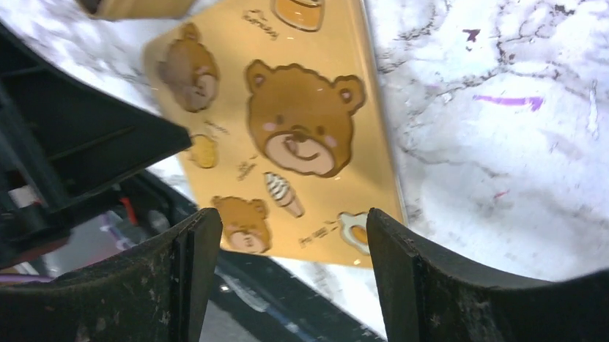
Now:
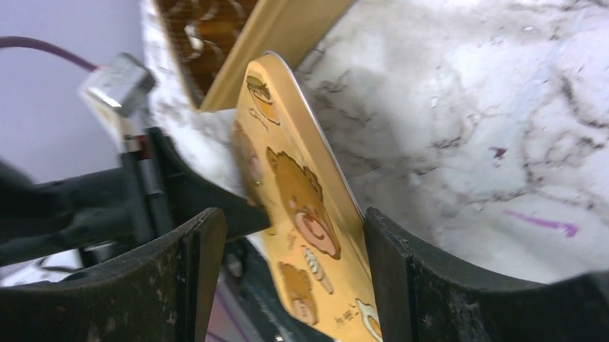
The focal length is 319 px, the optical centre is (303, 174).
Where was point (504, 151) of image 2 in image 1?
[478, 32]
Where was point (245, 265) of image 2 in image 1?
[172, 220]
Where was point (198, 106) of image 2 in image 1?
[92, 10]
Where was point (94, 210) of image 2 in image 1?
out of view
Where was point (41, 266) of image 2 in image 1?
out of view
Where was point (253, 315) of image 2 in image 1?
hidden
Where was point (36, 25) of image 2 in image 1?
out of view
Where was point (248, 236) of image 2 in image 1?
[173, 186]
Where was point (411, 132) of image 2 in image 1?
[376, 24]
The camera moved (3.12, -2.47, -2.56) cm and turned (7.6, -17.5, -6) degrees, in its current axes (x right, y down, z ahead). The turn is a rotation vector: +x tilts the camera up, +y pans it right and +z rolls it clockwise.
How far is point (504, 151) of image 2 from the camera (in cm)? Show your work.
Same point in image 1: (478, 32)
Lens distortion: small
With the camera's turn undone = (478, 32) rotated by (-7.6, 17.5, 6) degrees = (637, 79)
Parallax in x = 637 − 504 = 133 px
Pixels from centre = 637 − 303 = 334 px
Depth = (focal length × move right − pixels from centre × move ahead) ÷ parallax = (319 × 3.12 − 334 × (-2.56)) ÷ 133 = (995.28 − (-855.04)) ÷ 133 = 1850.32 ÷ 133 = 13.9 cm
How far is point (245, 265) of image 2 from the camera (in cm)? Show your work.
Same point in image 1: (172, 220)
Lens distortion: small
With the camera's turn undone = (172, 220) rotated by (-7.6, 17.5, 6) degrees = (268, 251)
Parallax in x = 268 − 245 = 23 px
Pixels from centre = 268 − 303 = -35 px
Depth = (focal length × move right − pixels from centre × move ahead) ÷ parallax = (319 × 3.12 − (-35) × (-2.56)) ÷ 23 = (995.28 − 89.6) ÷ 23 = 905.68 ÷ 23 = 39.4 cm
